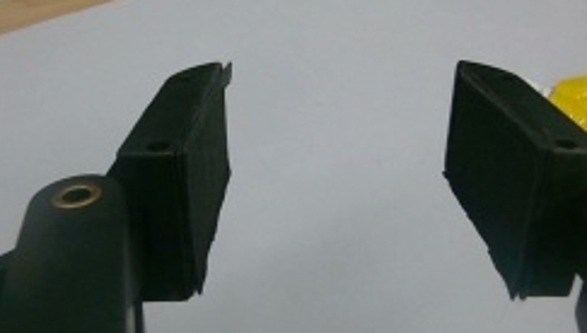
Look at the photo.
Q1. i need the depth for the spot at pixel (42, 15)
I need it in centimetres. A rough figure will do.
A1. Depth: 38cm.

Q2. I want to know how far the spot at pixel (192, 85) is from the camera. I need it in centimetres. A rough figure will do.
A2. 10cm from the camera.

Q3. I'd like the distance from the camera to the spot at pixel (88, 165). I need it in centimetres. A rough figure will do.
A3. Close to 28cm.

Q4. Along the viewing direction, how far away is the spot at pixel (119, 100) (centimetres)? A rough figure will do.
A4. Around 31cm.

